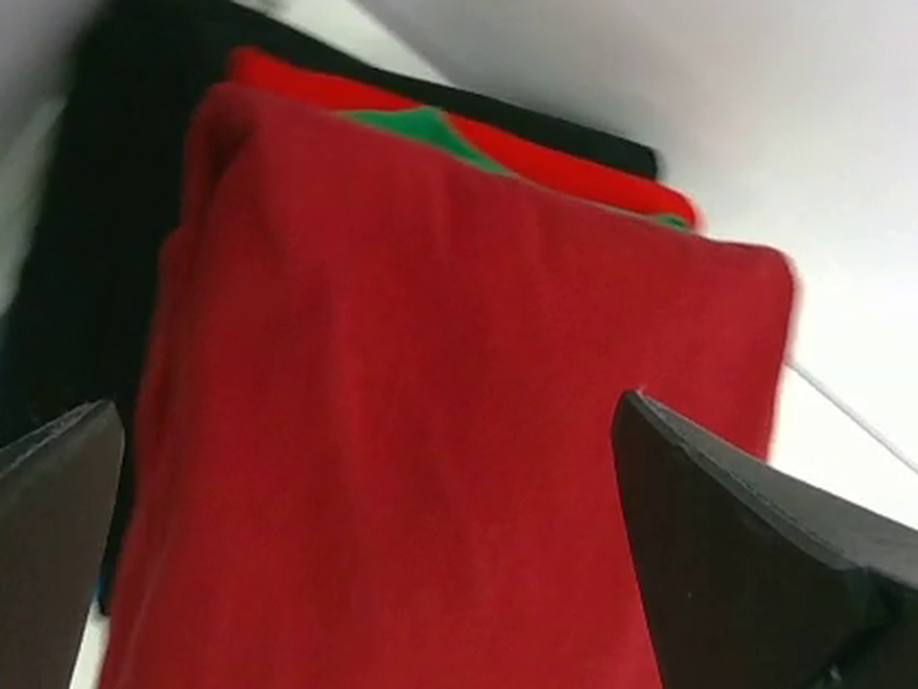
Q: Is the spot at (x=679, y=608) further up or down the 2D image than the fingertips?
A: down
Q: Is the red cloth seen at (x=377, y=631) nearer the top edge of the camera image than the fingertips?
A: no
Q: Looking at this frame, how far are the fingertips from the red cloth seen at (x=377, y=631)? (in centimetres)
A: 10.1
